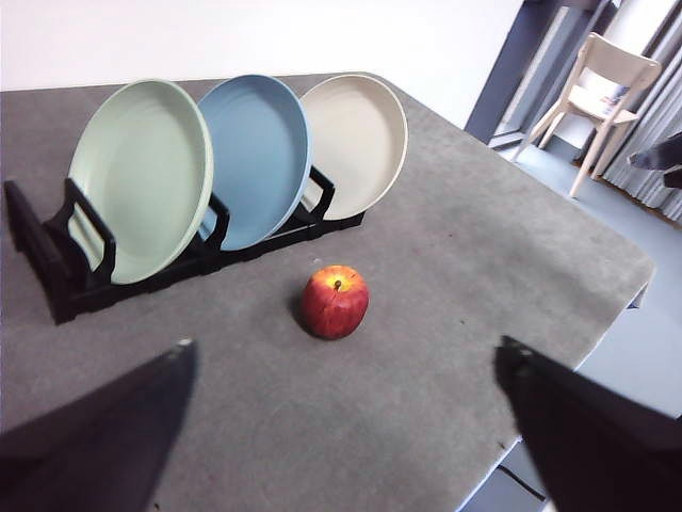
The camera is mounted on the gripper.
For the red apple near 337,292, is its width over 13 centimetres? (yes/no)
no
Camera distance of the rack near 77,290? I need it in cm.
46.0
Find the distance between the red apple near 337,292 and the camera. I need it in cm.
49.9
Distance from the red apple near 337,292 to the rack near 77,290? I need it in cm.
24.8
